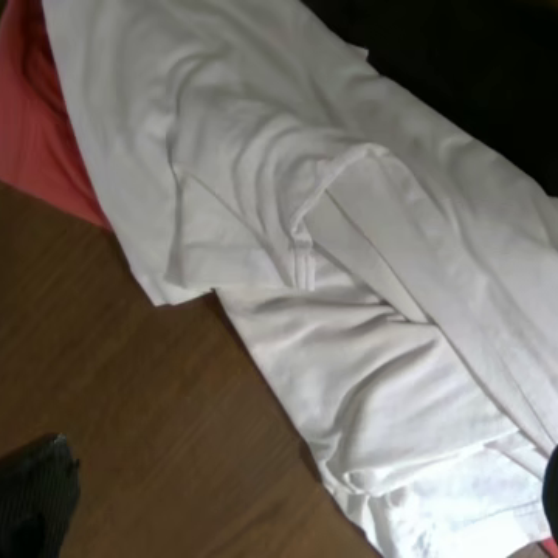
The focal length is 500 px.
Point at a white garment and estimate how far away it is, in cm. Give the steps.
Location: (464, 335)
Endpoints: (302, 434), (512, 167)
Size in pixels = √((512 − 302)² + (434 − 167)²) = 340 px
Physical size ≈ 19.9 cm
Depth = focal length × physical size ÷ size in pixels = 500 × 19.9 ÷ 340 = 29.3 cm
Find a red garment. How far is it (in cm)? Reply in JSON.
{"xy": [33, 160], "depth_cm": 28.8}
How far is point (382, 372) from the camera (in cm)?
28.1
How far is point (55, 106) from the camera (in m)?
0.28
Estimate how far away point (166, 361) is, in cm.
29.7
